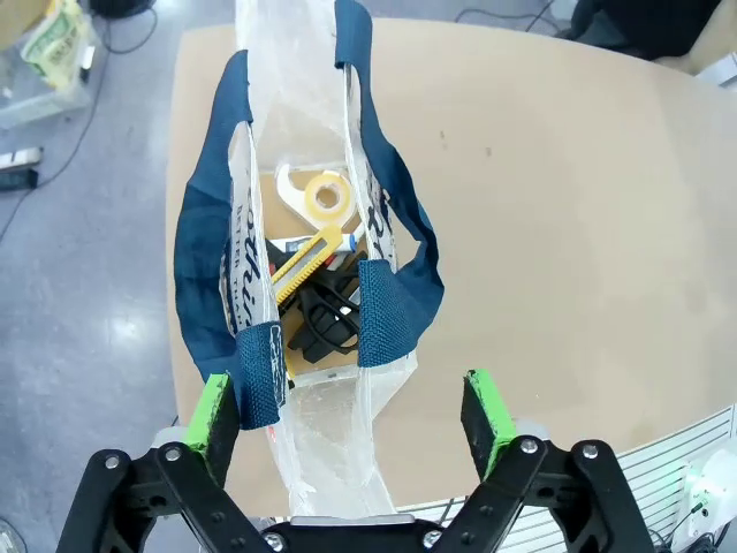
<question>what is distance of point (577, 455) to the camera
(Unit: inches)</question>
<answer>around 3.7 inches</answer>
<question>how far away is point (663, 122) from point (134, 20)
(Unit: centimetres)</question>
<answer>around 187.9 centimetres</answer>
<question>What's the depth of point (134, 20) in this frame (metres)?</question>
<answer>around 1.336 metres</answer>
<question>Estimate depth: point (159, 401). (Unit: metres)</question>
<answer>around 1.301 metres</answer>
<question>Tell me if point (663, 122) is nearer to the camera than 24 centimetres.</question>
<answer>no</answer>
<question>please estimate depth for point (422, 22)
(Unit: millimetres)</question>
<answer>around 474 millimetres</answer>
